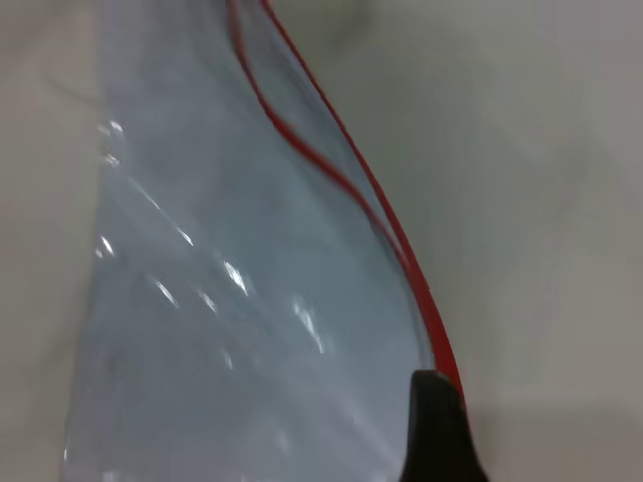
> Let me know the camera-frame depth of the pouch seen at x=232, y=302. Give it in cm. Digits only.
36.5
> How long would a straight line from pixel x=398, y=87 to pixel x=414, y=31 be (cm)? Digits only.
4.1
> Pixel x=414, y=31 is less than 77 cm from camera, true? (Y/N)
Y
